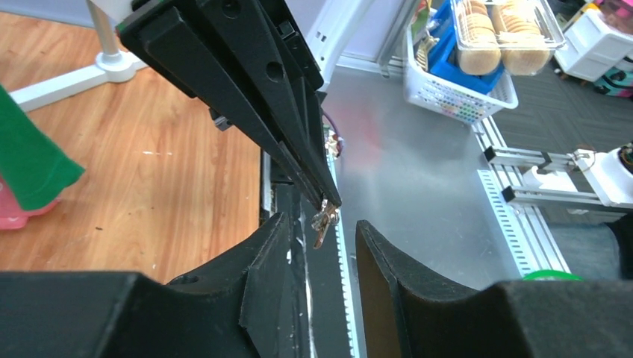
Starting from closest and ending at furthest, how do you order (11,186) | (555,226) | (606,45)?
(11,186)
(555,226)
(606,45)

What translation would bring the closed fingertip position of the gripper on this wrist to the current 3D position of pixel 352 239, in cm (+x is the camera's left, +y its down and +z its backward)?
(-5.1, 7.6, -37.9)

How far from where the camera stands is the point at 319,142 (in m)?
0.201

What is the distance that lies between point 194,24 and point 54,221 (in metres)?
0.429

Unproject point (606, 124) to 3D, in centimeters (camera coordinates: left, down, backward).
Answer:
(-233.0, -47.7, -260.8)

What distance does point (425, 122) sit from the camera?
755 millimetres

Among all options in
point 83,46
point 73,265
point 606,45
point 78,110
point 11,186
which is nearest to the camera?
point 11,186

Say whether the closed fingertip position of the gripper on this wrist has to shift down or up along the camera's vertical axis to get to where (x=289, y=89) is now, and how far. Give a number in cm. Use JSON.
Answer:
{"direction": "up", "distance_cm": 6.5}

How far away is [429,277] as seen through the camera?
79 mm

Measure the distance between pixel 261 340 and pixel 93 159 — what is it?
0.522 meters

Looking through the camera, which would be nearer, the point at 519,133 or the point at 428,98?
the point at 428,98

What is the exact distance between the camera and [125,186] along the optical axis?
1.554 ft

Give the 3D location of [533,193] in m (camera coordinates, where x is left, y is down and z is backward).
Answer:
(-0.449, 0.024, -0.680)

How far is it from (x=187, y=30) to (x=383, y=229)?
1.559ft

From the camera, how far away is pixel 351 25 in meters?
0.447

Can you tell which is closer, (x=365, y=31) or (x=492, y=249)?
(x=492, y=249)

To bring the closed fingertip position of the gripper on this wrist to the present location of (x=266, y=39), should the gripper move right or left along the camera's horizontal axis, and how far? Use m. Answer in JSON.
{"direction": "left", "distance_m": 0.024}

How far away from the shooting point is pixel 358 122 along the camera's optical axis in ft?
2.269

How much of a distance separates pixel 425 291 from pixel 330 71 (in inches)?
17.50

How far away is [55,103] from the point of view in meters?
0.517

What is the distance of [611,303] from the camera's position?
0.033m

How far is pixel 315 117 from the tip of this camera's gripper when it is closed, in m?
0.083

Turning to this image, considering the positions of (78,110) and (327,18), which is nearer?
(327,18)

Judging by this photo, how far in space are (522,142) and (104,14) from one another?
2338mm

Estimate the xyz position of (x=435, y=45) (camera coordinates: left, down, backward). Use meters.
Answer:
(-0.276, -0.332, -0.779)

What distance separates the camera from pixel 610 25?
8.629 feet

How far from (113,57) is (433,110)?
0.678 metres
